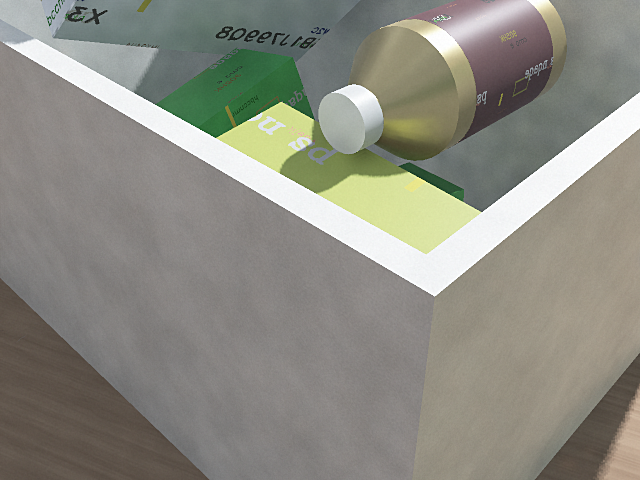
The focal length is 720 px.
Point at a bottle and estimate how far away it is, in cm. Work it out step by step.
Position in the image: (445, 76)
Edge pixels: (409, 17), (474, 133)
Apparent size = √((474 - 409)² + (133 - 17)²) = 133 px
Real size ≈ 6.6 cm
Distance from the camera = focal length · real size / apparent size = 720 · 6.6 / 133 = 35.7 cm
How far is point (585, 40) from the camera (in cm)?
43.3
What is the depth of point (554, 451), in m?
0.398
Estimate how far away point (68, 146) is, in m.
0.316
